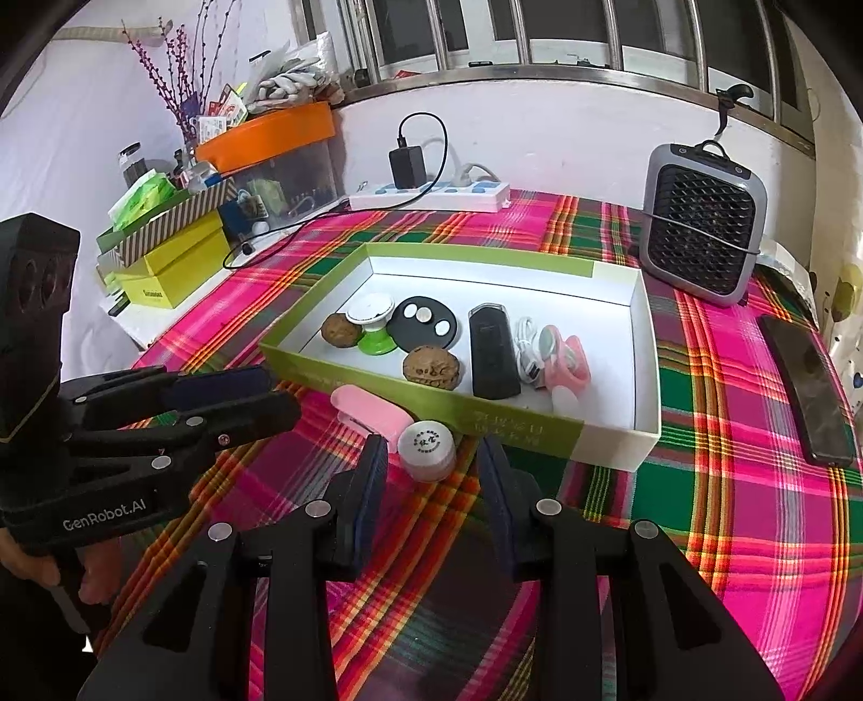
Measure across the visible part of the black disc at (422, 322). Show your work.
Actual size ≈ 4.7 cm
Endpoints: (387, 327), (455, 319)
Apparent size = sqrt((455 - 387)^2 + (327 - 319)^2) = 68 px
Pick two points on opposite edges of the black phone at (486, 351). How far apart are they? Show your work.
Actual size ≈ 2.5 cm
Endpoints: (471, 353), (513, 350)
Apparent size = sqrt((513 - 471)^2 + (353 - 350)^2) = 42 px
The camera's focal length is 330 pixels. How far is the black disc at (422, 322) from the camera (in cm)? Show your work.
Distance = focal length * actual size / apparent size = 330 * 4.7 / 68 = 22.8 cm
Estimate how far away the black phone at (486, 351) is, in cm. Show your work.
Distance = focal length * actual size / apparent size = 330 * 2.5 / 42 = 19.6 cm
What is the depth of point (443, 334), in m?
0.216
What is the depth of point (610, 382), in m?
0.183
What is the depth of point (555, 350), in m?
0.179
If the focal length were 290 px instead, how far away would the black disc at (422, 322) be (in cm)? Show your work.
Distance = focal length * actual size / apparent size = 290 * 4.7 / 68 = 20.0 cm
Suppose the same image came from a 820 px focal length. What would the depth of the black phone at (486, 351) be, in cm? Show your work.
Distance = focal length * actual size / apparent size = 820 * 2.5 / 42 = 48.8 cm
